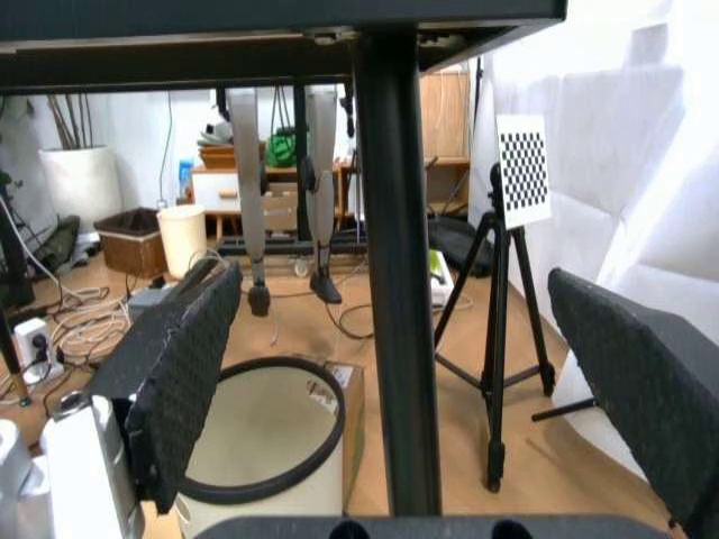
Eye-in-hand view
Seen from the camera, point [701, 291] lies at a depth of 64.2 centimetres.
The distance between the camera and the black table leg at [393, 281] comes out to 27.0 centimetres.
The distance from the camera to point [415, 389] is 28.4 centimetres.
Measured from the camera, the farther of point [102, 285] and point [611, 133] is point [102, 285].
